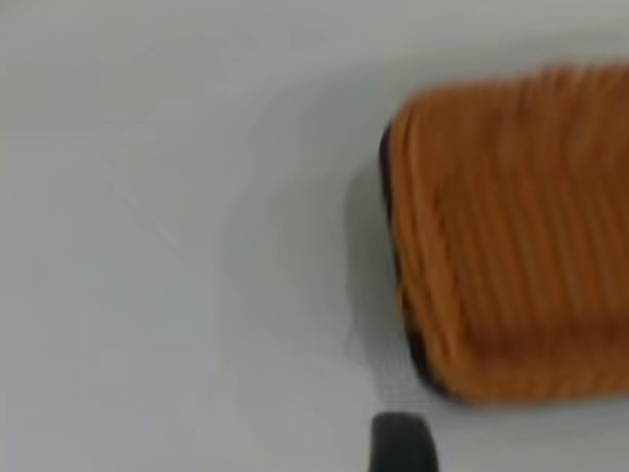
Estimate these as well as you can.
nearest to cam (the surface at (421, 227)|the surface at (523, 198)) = the surface at (421, 227)
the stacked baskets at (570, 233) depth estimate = 64.4 cm
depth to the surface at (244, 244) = 65.4 cm
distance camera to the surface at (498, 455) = 62.3 cm
